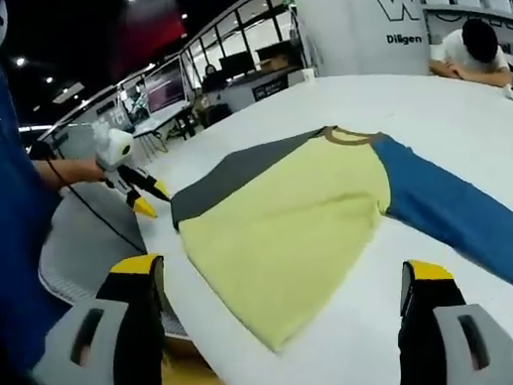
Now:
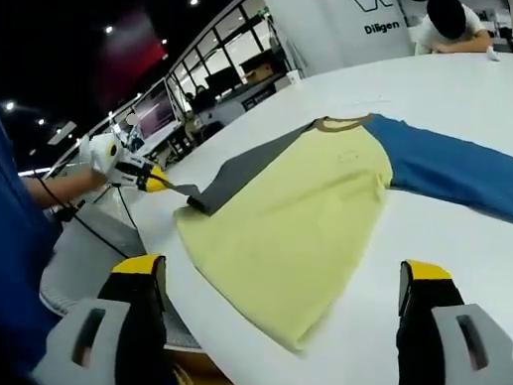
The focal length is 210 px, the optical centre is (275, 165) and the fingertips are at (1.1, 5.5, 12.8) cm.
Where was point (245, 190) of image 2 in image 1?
[244, 189]
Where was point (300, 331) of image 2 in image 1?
[282, 335]
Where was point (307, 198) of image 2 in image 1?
[303, 210]
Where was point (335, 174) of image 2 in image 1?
[335, 190]
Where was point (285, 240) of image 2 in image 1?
[277, 247]
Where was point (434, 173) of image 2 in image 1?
[429, 208]
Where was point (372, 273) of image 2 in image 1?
[359, 289]
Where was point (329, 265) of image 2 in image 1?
[317, 278]
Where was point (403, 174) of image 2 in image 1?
[400, 203]
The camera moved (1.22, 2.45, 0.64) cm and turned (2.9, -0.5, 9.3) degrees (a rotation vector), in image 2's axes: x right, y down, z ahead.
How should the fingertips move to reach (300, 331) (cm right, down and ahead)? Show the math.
Match in image 1: (282, 335)
Lens distortion: too large to triangulate
Estimated depth: about 13.4 cm
Right of the camera: about 2.1 cm
Down from the camera: about 13.9 cm
From the fingertips = (right, down, depth) - fingertips = (2.1, 13.9, 13.4) - (1.1, 5.5, 12.8) = (1.0, 8.4, 0.6) cm
Between the fingers? no
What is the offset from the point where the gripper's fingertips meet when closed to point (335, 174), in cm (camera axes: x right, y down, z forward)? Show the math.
Match in image 1: (335, 190)
Lens distortion: too large to triangulate
Estimated depth: about 30.3 cm
Right of the camera: about 9.0 cm
Down from the camera: about 1.3 cm
From the fingertips = (right, down, depth) - fingertips = (9.0, 1.3, 30.3) - (1.1, 5.5, 12.8) = (7.9, -4.2, 17.5) cm
Between the fingers? no
